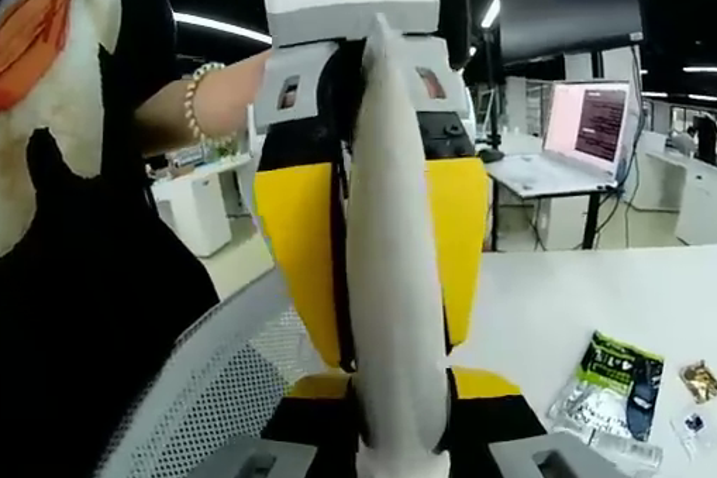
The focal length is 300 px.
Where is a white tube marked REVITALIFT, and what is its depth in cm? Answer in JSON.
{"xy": [393, 272], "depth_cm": 6.3}
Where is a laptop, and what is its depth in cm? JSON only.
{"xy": [590, 138], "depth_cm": 60.3}
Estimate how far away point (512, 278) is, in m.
0.49
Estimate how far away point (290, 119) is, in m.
0.09
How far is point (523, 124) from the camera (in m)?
4.70
